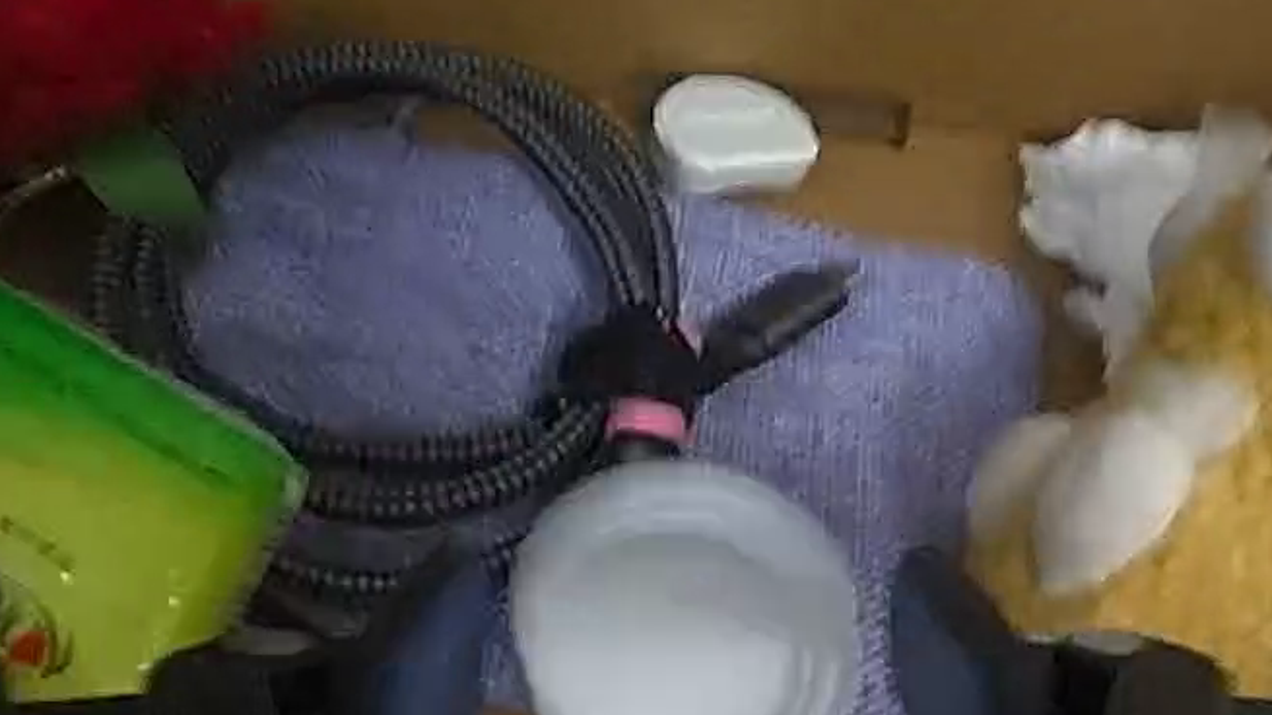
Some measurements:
[request] Real dimensions only: which is smaller, the red flower or the small white case at column 738, row 129?
[reply] the small white case
[request] When the yellow-and-white plush toy is moved to the red flower, does it go right or left in the photo?
[reply] left
[request] In this photo, with respect to the green packet, does the small white case at column 738, row 129 appear left or right?
[reply] right
[request] can you tell me if the small white case at column 738, row 129 is down or up from the green packet in the picture?
[reply] up
[request] Tell me if the green packet is up or down from the red flower in this photo.
[reply] down
[request] Is the green packet farther from the camera or closer to it than the small white case at column 738, row 129?
[reply] closer
[request] When the red flower is moved to the yellow-and-white plush toy, is the motion up or down in the image?
[reply] down
